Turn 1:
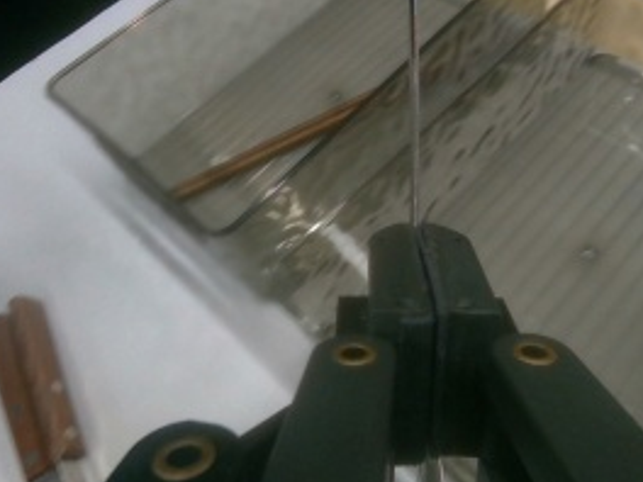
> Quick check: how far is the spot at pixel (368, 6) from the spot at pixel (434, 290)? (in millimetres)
351 mm
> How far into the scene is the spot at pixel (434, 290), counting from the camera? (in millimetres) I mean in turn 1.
83 mm
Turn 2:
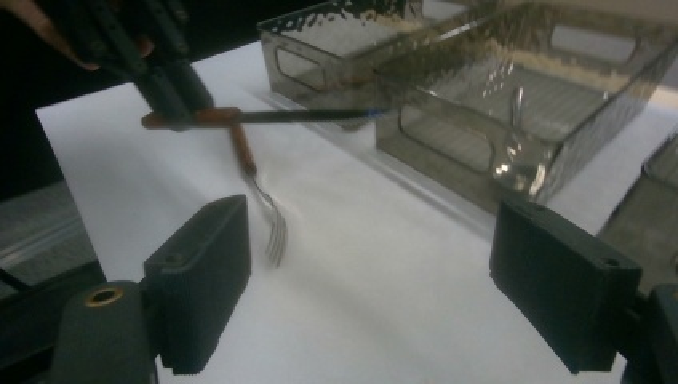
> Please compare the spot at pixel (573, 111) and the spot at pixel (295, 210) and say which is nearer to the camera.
the spot at pixel (295, 210)
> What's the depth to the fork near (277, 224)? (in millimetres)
266 mm
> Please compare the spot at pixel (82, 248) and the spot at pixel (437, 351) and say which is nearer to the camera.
the spot at pixel (437, 351)
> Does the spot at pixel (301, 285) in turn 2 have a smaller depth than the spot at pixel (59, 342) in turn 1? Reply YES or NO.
YES
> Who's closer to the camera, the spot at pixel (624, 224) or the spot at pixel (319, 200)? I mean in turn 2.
the spot at pixel (624, 224)
